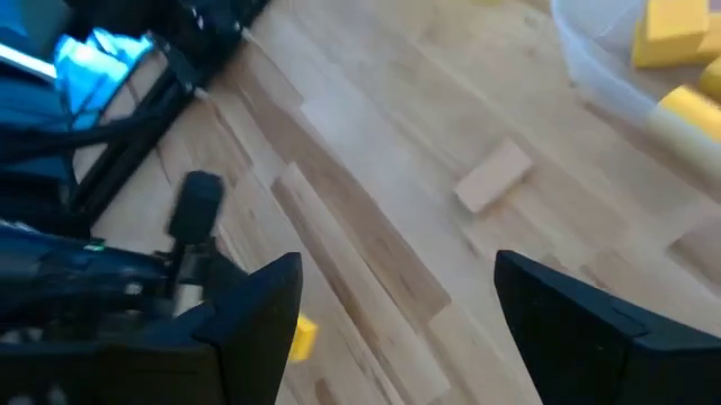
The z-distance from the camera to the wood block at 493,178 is 0.30m.
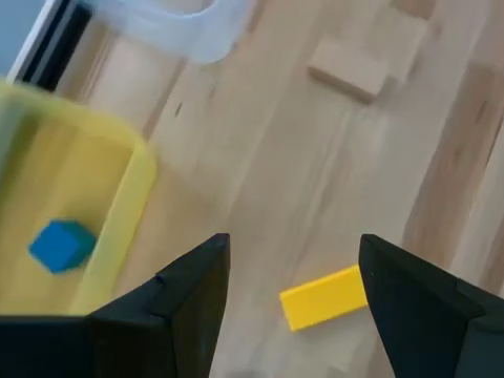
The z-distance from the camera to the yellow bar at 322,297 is 0.26m.
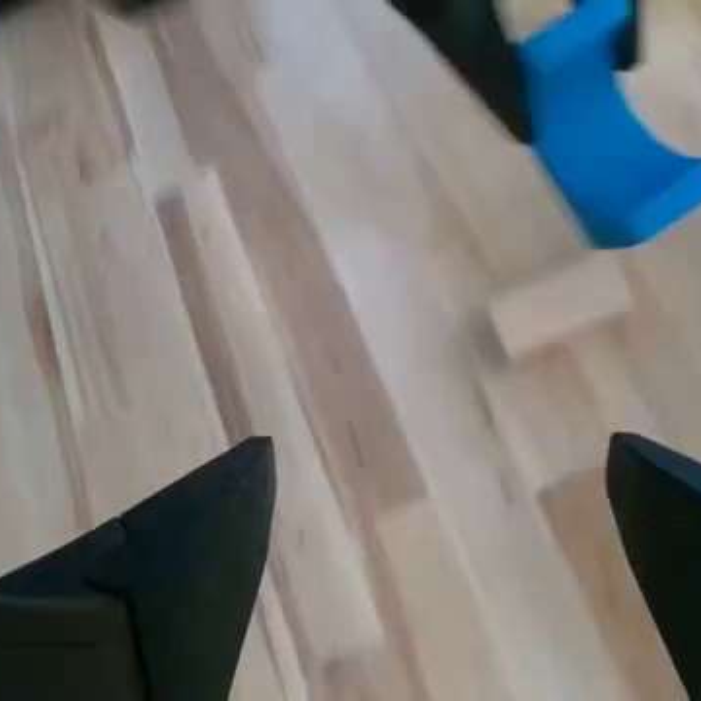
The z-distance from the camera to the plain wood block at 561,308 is 0.29m.
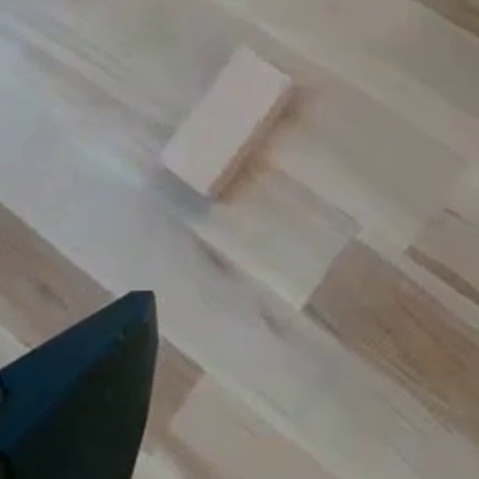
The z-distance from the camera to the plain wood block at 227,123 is 0.27m.
